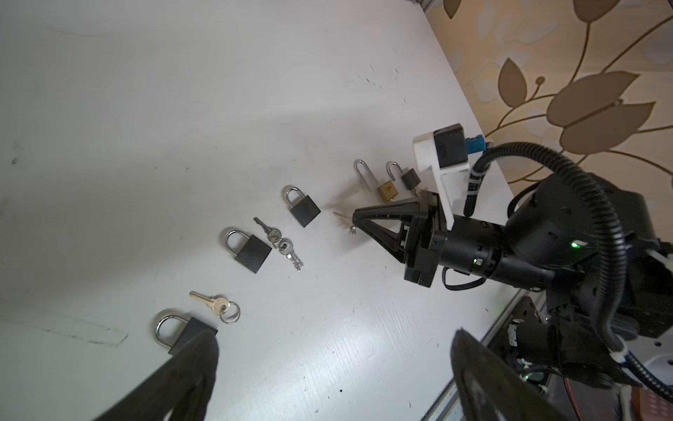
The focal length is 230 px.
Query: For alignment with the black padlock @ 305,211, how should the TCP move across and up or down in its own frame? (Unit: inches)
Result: left 1.5 in / down 2.0 in
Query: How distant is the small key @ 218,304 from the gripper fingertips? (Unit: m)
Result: roughly 0.196 m
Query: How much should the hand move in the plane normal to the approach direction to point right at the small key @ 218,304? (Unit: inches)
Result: left 4.7 in / down 4.0 in
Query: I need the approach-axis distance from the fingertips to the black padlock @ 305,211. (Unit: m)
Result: roughly 0.215 m
